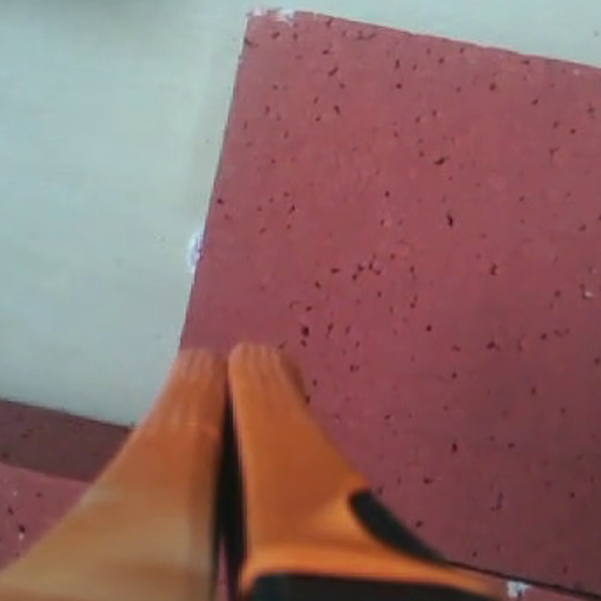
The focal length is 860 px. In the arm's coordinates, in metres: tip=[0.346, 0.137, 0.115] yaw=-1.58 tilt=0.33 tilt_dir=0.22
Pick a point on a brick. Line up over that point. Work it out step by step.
Brick: at (521, 263)
Where the gripper would land: (253, 304)
Gap right in the image ≈ 0.061 m
Gap up in the image ≈ 0.011 m
Image right, in the arm's axes = (cos(yaw), sin(yaw)) = (cos(-1.58), sin(-1.58)) = (-0.009, -1.000)
Image up, in the arm's axes = (-sin(yaw), cos(yaw)) = (1.000, -0.009)
Move = gap right · image right + gap up · image up = 0.061 · (-0.009, -1.000) + 0.011 · (1.000, -0.009) = (0.010, -0.061) m
Goal = tip + move = (0.346, 0.137) + (0.010, -0.061) = (0.356, 0.076) m
Distance to move = √(0.010² + (-0.061)²) = 0.062 m
Lined up before moving (within 0.02 m)? 0.062 ≥ 0.02, so no
